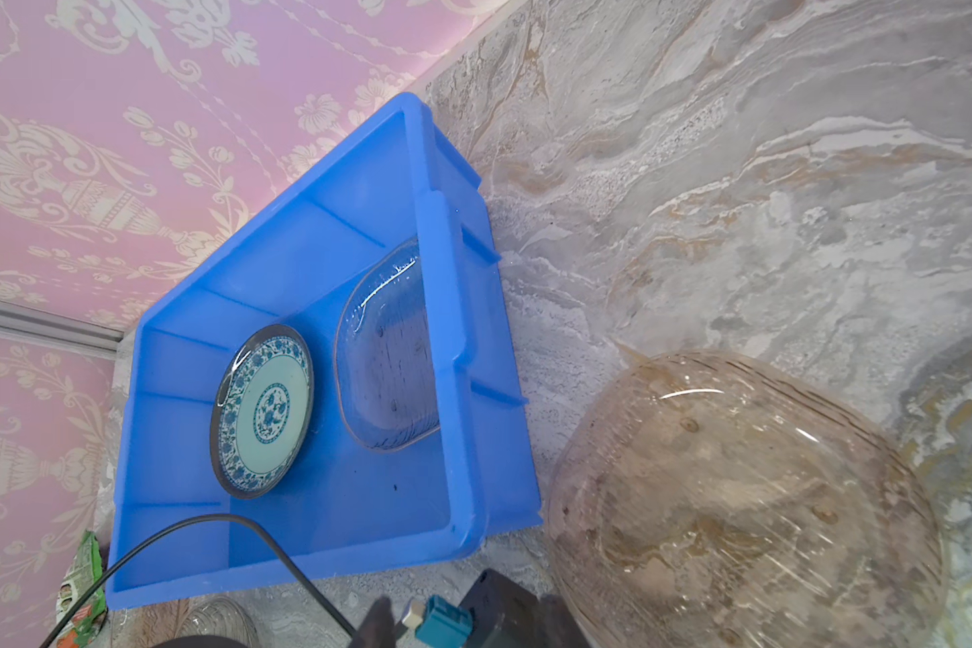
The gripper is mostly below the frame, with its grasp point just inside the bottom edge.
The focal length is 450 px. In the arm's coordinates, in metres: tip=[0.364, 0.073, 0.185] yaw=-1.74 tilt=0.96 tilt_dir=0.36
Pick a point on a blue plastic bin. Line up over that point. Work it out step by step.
Blue plastic bin: pixel (444, 202)
Spot straight below the gripper: (658, 563)
Gap right in the image: about -0.057 m
Gap up in the image: about 0.164 m
Image right, in the arm's axes = (cos(yaw), sin(yaw)) = (cos(-1.74), sin(-1.74)) = (-0.168, -0.986)
Image up, in the arm's axes = (-sin(yaw), cos(yaw)) = (0.986, -0.168)
Move = gap right * image right + gap up * image up = -0.057 * (-0.168, -0.986) + 0.164 * (0.986, -0.168) = (0.171, 0.029) m
New position = tip + move = (0.364, 0.073) + (0.171, 0.029) = (0.535, 0.102) m
Length of the move = sqrt(0.171^2 + 0.029^2) = 0.173 m
Lined up before the move (within 0.02 m)? 0.173 >= 0.02, so no
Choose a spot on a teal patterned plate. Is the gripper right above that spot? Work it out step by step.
Teal patterned plate: pixel (266, 412)
Spot straight below the gripper: (658, 563)
Gap right in the image: about -0.336 m
Gap up in the image: about 0.114 m
Image right, in the arm's axes = (cos(yaw), sin(yaw)) = (cos(-1.74), sin(-1.74)) = (-0.168, -0.986)
Image up, in the arm's axes = (-sin(yaw), cos(yaw)) = (0.986, -0.168)
Move = gap right * image right + gap up * image up = -0.336 * (-0.168, -0.986) + 0.114 * (0.986, -0.168) = (0.169, 0.312) m
New position = tip + move = (0.364, 0.073) + (0.169, 0.312) = (0.533, 0.385) m
Length of the move = sqrt(0.169^2 + 0.312^2) = 0.355 m
Lined up (within 0.02 m)? 0.355 >= 0.02, so no
